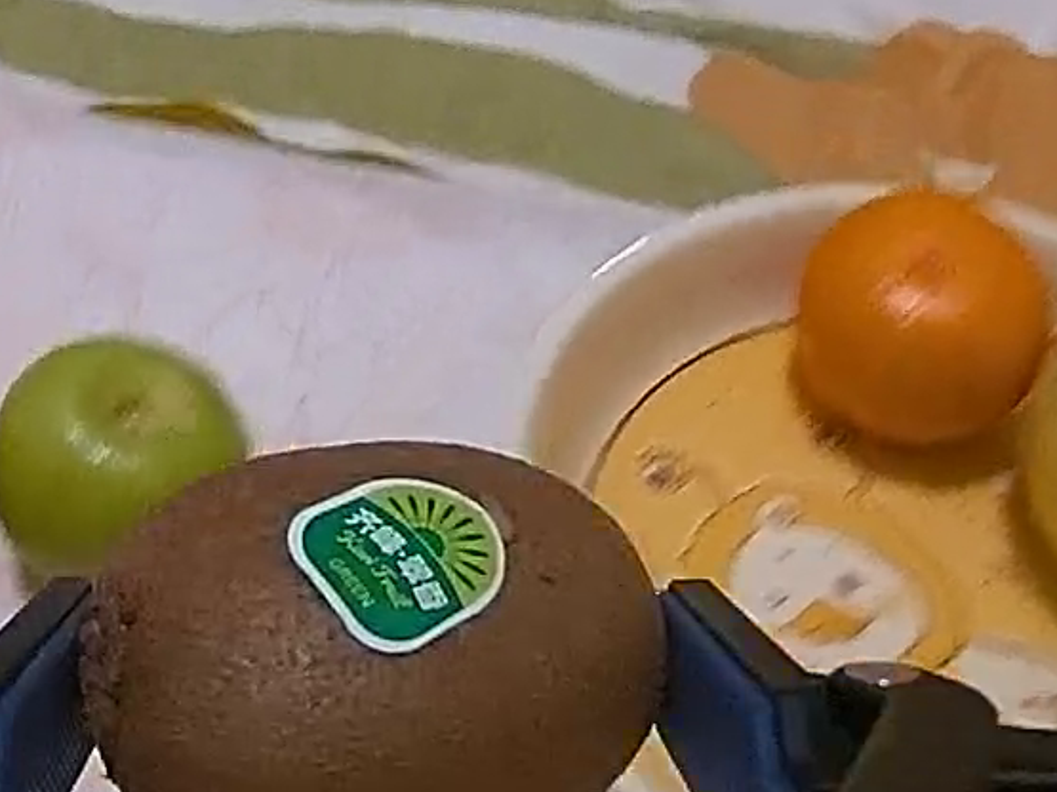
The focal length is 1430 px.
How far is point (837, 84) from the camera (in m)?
0.727
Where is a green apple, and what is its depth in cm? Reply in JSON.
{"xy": [111, 427], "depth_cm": 25.9}
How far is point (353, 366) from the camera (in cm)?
33.2
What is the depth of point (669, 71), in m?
0.721
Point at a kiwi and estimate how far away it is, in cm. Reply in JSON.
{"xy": [290, 735], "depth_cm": 11.5}
